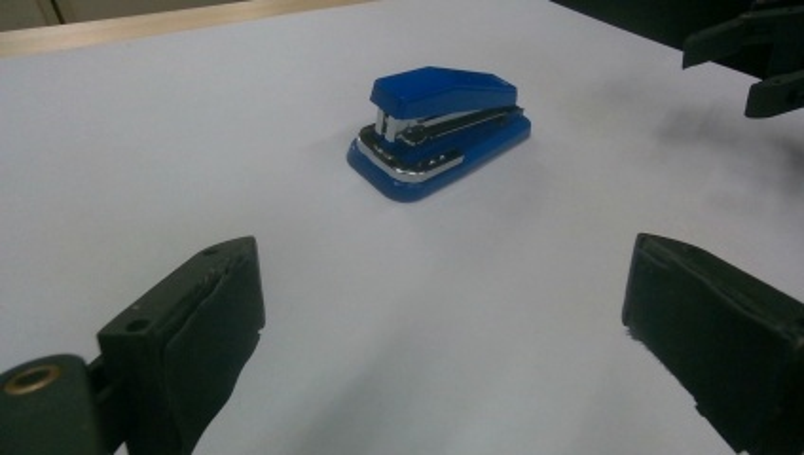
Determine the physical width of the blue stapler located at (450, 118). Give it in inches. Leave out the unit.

3

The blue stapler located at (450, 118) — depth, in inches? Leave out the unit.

10

